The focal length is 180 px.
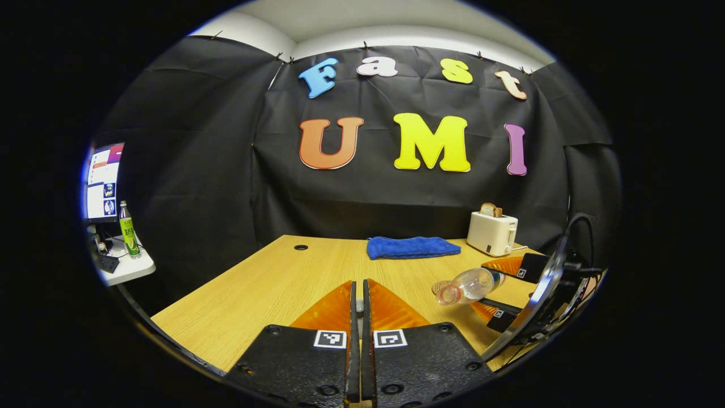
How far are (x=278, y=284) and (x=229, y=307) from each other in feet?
0.509

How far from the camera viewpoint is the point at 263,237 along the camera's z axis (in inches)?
34.04

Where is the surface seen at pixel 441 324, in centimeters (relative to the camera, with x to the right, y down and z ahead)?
(3.9, 6.4, 6.4)

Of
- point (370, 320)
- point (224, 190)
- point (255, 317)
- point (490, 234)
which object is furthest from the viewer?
point (224, 190)

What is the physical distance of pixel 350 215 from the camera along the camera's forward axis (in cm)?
79.5

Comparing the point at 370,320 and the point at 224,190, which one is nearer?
the point at 370,320

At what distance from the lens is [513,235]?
48.7 cm

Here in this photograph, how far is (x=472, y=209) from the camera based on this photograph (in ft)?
2.344

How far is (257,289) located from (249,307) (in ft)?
0.253

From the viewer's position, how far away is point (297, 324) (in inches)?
2.97

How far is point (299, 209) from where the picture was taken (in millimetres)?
825

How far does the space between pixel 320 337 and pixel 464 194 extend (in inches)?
32.26

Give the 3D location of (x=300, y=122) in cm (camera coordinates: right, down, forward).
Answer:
(-32.1, -52.1, 82.3)

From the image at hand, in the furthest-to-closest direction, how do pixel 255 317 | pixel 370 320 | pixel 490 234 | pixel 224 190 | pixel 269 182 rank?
pixel 269 182, pixel 224 190, pixel 490 234, pixel 255 317, pixel 370 320

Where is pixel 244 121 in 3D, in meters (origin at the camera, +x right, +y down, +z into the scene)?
(-0.635, -0.538, 0.725)

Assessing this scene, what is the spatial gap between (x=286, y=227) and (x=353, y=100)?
82.3 cm

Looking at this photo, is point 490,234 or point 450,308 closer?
point 450,308

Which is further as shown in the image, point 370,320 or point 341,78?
point 341,78

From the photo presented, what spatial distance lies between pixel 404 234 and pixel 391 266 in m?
0.277

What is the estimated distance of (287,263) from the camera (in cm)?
50.9

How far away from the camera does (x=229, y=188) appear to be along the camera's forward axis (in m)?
0.706

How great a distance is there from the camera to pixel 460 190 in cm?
71.4

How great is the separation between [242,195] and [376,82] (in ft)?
3.221
